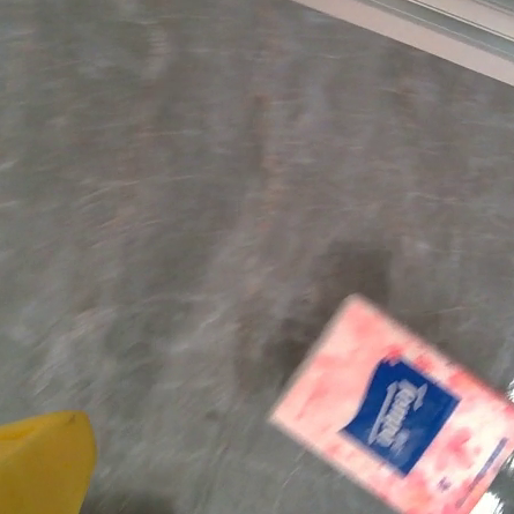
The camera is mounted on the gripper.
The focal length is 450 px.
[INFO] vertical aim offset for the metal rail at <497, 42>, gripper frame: 2.9 inches up
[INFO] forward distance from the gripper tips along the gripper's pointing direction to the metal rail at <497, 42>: 5.2 inches
